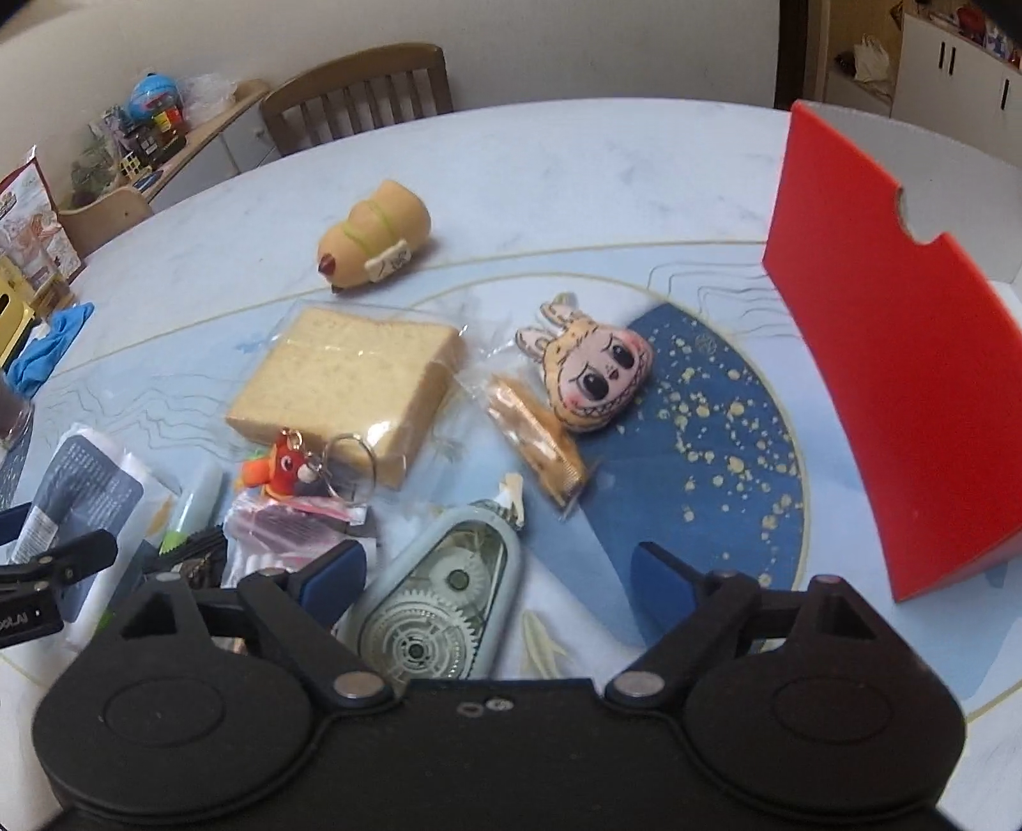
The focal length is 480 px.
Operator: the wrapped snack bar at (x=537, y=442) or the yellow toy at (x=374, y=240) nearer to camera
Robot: wrapped snack bar
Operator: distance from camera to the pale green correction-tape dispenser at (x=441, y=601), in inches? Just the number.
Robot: 6.1
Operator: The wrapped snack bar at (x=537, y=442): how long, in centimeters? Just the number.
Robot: 6.0
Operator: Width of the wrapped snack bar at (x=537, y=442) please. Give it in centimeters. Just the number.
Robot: 2.0
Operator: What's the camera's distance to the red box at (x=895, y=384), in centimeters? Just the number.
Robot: 14.0
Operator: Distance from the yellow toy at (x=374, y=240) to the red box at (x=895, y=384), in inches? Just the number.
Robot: 10.9
